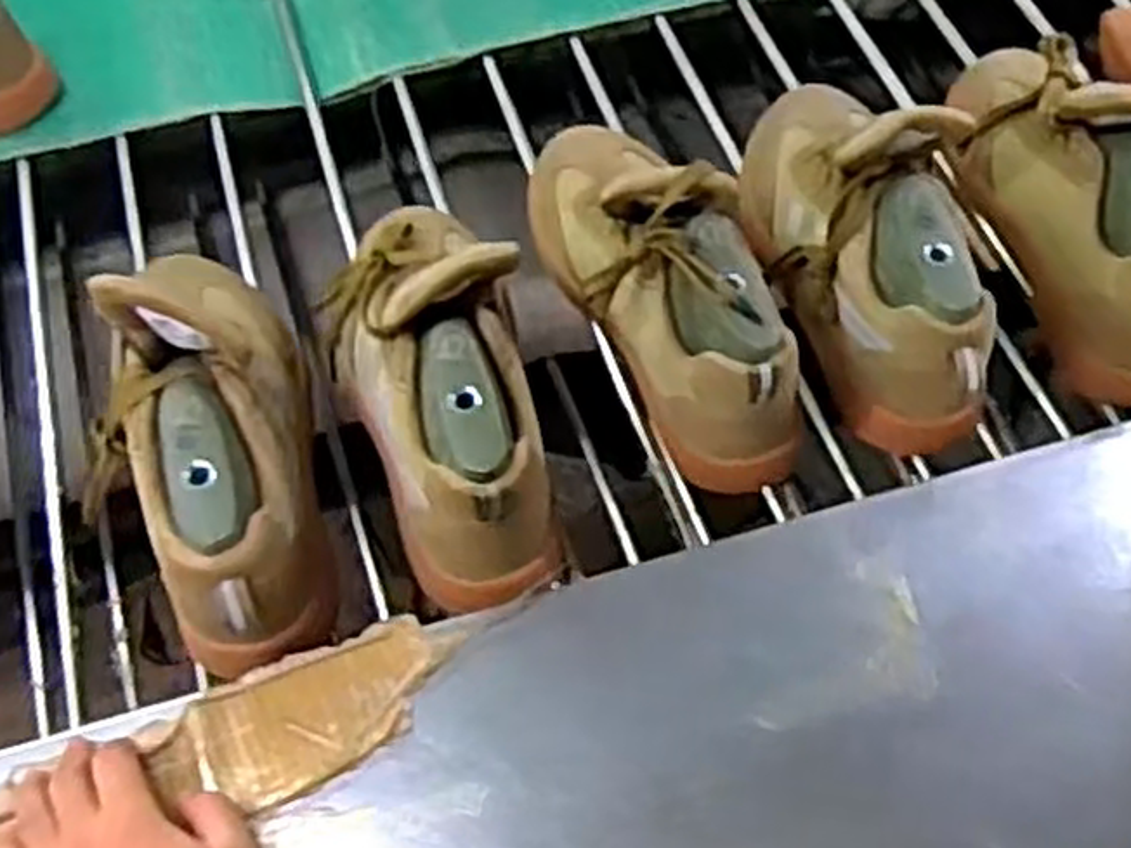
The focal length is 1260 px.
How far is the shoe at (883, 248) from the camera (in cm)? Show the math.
Opposite edges: (844, 92), (890, 455)
True size parallel to the image plane ≈ 22.6 cm
Apparent size = sqrt((890 - 844)^2 + (455 - 92)^2) = 366 px
Depth = focal length * true size / apparent size = 1260 * 22.6 / 366 = 77.8 cm
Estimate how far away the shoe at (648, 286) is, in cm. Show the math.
Opposite edges: (557, 132), (785, 479)
True size parallel to the image plane ≈ 24.7 cm
Apparent size = sqrt((785 - 557)^2 + (479 - 132)^2) = 415 px
Depth = focal length * true size / apparent size = 1260 * 24.7 / 415 = 75.0 cm
